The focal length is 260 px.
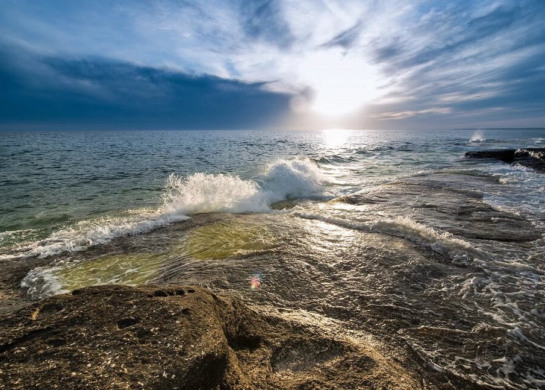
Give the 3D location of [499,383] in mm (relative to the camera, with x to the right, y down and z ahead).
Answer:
(2223, 1844, 2667)

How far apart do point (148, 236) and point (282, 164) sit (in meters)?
11.0

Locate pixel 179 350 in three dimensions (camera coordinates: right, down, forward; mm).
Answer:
(-681, 1139, 1917)

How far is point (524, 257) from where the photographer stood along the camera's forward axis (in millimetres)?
5499

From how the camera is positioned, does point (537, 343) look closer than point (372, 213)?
Yes

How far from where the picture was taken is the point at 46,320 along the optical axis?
2102 millimetres

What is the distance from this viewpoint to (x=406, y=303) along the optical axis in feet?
12.5

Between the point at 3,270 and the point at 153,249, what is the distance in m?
2.86

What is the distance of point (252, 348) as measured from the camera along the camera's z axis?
2592 mm

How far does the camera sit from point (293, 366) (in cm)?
249

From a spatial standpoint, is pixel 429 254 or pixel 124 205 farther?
pixel 124 205

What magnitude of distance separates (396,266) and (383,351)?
2347 millimetres

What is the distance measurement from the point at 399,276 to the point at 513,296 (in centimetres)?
160

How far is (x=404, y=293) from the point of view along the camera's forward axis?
407cm

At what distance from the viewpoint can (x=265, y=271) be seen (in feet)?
15.5

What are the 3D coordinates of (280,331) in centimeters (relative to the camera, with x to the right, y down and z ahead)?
(8, 153, 295)

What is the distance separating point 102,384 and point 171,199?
10792 millimetres

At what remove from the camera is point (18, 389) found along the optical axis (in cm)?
153

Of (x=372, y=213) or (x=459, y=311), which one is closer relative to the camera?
(x=459, y=311)

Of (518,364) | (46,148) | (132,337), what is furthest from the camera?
(46,148)

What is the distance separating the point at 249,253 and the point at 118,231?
13.8ft

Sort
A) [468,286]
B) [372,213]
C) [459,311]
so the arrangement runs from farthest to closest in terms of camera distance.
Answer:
[372,213] → [468,286] → [459,311]

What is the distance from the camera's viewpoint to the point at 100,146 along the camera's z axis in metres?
46.0
